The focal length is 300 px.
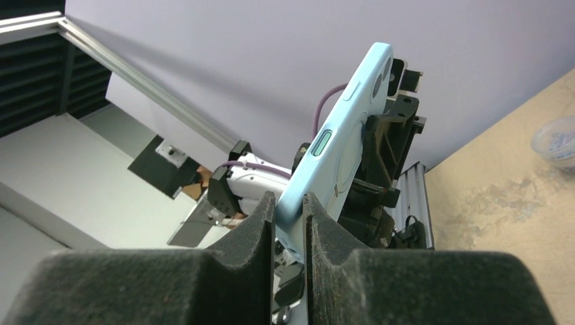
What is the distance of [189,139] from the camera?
106.8 centimetres

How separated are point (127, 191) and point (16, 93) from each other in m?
1.12

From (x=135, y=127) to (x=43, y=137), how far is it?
0.87 m

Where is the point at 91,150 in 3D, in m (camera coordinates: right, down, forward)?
(-1.959, -0.162, 2.829)

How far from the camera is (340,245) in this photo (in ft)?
0.27

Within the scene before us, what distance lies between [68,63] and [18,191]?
1.12m

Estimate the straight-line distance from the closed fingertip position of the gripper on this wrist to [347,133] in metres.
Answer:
0.05

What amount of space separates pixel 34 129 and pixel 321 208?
347.2 cm

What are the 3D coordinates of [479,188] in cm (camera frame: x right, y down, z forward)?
(31.5, 3.6, 49.2)

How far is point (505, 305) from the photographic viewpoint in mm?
30

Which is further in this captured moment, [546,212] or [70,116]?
[70,116]

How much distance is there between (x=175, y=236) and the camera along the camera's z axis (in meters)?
1.29

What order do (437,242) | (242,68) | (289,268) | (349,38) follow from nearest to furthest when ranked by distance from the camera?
1. (437,242)
2. (349,38)
3. (242,68)
4. (289,268)

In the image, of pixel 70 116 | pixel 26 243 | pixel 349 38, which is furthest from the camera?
pixel 70 116

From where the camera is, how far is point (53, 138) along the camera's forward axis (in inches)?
105.87

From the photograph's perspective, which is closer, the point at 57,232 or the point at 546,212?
the point at 546,212

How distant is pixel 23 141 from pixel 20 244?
3.057 feet

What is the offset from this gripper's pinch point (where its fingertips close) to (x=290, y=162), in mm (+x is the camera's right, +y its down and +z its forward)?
(-5, -28, 663)

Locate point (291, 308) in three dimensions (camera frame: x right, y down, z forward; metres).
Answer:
(-0.003, 0.378, 0.785)

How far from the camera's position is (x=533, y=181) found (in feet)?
1.36

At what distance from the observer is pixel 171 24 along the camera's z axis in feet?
2.20

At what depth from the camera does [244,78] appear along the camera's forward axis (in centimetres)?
70.0

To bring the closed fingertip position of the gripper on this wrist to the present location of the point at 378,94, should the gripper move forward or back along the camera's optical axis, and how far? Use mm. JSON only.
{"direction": "forward", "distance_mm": 55}

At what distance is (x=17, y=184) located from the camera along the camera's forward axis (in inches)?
89.75

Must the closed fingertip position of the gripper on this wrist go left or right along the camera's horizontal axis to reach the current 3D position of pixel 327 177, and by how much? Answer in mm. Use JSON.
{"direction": "right", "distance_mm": 20}

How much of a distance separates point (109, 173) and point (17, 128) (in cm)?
80.0

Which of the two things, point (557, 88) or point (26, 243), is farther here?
point (26, 243)
